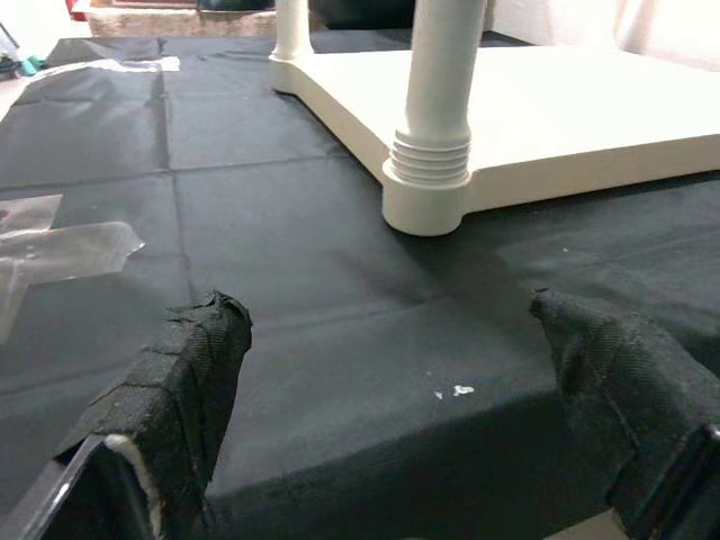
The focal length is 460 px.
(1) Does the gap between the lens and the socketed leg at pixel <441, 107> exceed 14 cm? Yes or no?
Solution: yes
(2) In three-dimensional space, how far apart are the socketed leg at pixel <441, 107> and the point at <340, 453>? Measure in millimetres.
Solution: Best guess: 197 mm.
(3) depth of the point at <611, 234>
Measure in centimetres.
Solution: Its depth is about 30.7 cm.
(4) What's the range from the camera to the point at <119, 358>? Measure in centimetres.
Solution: Somewhere near 20.6 cm.
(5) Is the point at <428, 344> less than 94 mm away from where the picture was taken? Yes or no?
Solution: no
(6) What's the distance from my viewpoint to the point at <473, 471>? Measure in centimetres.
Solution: That's 19.1 cm.
